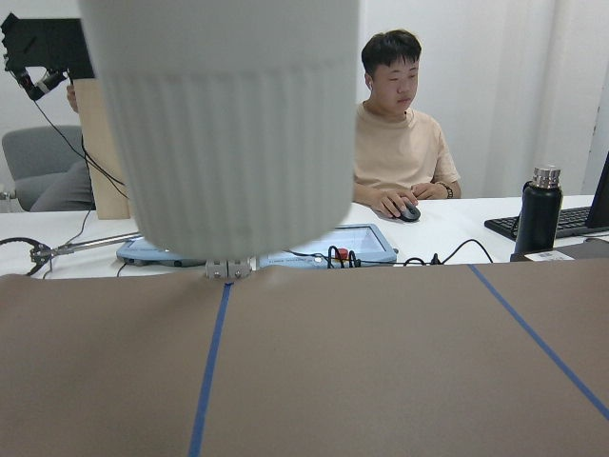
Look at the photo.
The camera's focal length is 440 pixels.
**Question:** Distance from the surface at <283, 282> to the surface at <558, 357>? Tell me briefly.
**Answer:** 32.9 centimetres

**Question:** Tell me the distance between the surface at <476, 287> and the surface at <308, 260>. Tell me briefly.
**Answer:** Roughly 31.3 centimetres in a straight line.

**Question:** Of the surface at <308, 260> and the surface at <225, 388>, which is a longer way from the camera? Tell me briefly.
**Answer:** The surface at <308, 260> sits farther back.

